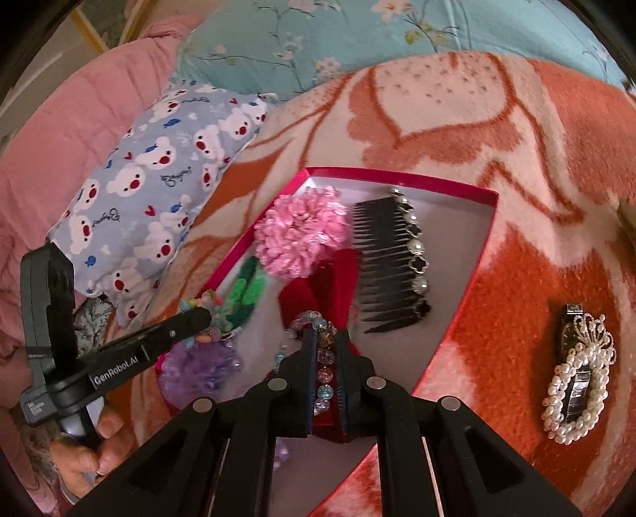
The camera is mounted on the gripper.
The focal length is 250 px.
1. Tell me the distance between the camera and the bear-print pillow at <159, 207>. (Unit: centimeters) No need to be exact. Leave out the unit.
32
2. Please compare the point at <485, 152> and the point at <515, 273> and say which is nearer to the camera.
point at <515, 273>
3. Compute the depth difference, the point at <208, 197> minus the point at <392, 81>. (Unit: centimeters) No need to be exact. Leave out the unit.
16
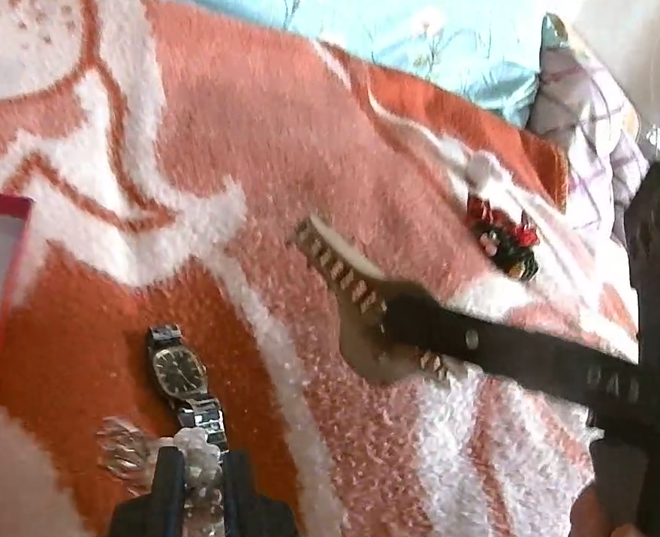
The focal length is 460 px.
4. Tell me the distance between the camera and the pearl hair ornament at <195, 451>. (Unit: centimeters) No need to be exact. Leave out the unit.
11
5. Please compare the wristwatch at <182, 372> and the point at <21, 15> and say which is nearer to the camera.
wristwatch at <182, 372>
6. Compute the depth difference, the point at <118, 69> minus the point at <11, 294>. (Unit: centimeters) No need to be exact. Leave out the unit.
16
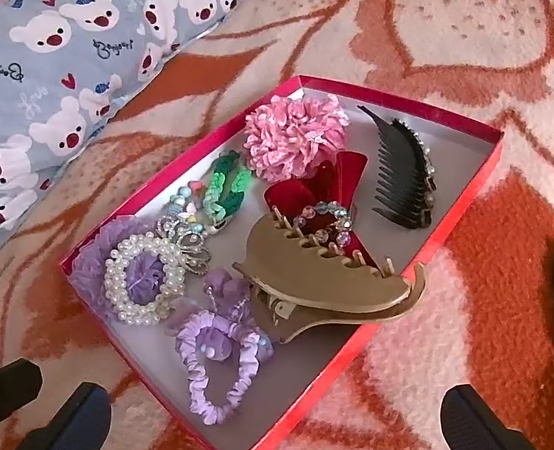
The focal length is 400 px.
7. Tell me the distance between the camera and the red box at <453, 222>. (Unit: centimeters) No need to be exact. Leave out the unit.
24
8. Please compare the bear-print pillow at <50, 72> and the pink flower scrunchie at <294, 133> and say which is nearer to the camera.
pink flower scrunchie
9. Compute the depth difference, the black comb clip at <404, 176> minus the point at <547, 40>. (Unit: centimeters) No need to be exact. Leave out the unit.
-8
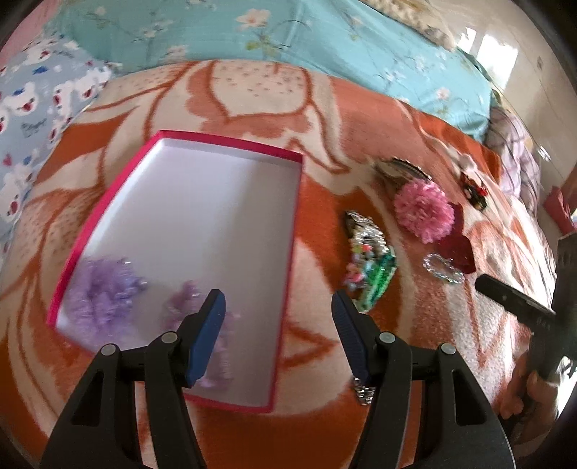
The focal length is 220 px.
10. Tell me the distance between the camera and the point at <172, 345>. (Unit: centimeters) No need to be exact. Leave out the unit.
7
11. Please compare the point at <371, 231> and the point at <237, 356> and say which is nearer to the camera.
point at <237, 356>
